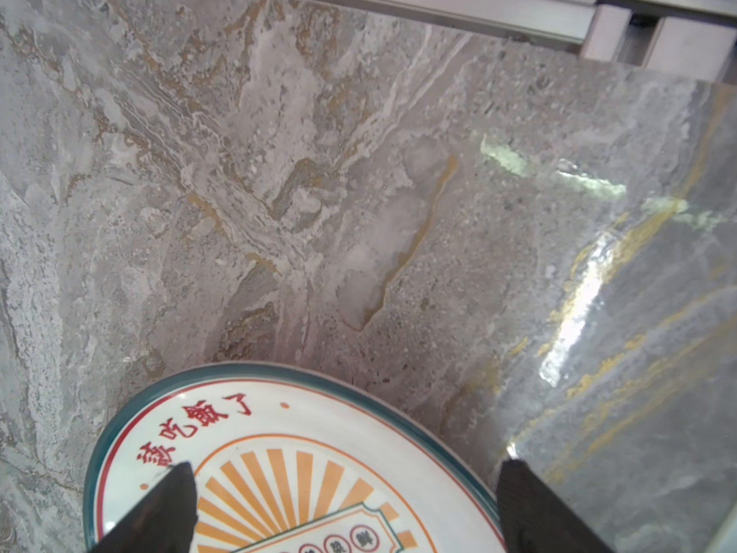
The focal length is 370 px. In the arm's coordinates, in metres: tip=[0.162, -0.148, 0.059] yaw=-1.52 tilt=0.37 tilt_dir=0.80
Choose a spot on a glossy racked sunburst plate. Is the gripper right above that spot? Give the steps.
Glossy racked sunburst plate: at (348, 514)
Spot straight below the gripper: (367, 419)
Error right in the picture ≈ -0.009 m
Error up in the picture ≈ -0.047 m
Picture right, in the arm's axes = (cos(yaw), sin(yaw)) = (cos(-1.52), sin(-1.52)) = (0.051, -0.999)
Picture up, in the arm's axes = (-sin(yaw), cos(yaw)) = (0.999, 0.051)
Move = error right × picture right + error up × picture up = -0.009 × (0.051, -0.999) + (-0.047) × (0.999, 0.051) = (-0.047, 0.007) m
New position = tip + move = (0.162, -0.148) + (-0.047, 0.007) = (0.115, -0.141) m
Length of the move = √((-0.047)² + 0.007²) = 0.048 m
Lined up (within 0.02 m)? 0.048 ≥ 0.02, so no
